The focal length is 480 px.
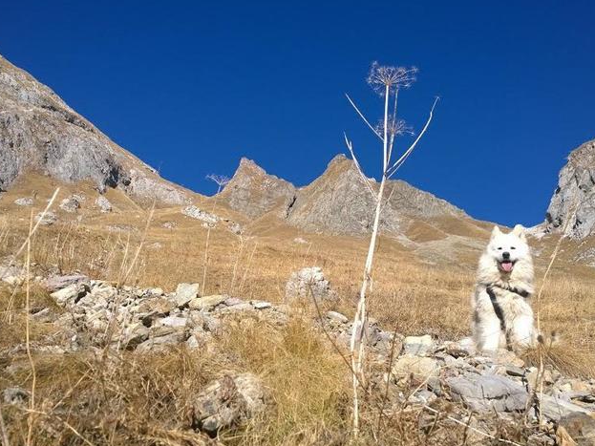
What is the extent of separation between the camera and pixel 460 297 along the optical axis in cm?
1771

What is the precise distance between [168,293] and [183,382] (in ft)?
19.2

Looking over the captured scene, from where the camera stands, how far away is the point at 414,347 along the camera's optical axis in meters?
6.62

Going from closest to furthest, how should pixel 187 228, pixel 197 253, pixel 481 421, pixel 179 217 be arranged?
pixel 481 421, pixel 197 253, pixel 187 228, pixel 179 217

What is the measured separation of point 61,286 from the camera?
8.40 m

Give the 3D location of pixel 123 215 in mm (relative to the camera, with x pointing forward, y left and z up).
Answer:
(60713, 21510, 903)

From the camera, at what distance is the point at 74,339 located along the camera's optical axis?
190 inches

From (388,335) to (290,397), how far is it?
4.25 m

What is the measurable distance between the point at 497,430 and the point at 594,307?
51.3ft

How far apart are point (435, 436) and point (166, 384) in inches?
76.2

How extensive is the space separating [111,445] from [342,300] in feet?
35.2

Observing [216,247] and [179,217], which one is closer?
[216,247]

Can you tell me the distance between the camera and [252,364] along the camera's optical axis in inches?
170

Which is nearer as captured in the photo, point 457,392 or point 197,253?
point 457,392

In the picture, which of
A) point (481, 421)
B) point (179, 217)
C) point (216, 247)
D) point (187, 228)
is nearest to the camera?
point (481, 421)

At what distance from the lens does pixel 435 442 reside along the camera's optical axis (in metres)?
3.00

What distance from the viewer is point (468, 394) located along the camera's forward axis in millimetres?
4017

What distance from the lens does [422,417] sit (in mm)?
3273

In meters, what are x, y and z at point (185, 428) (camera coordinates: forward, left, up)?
(3.27, 0.75, -1.39)

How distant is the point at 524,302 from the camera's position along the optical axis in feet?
23.2

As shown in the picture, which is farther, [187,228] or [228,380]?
[187,228]

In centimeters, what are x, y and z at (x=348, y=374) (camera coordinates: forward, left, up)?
(378, -41, -121)

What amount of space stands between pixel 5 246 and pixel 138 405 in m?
12.1
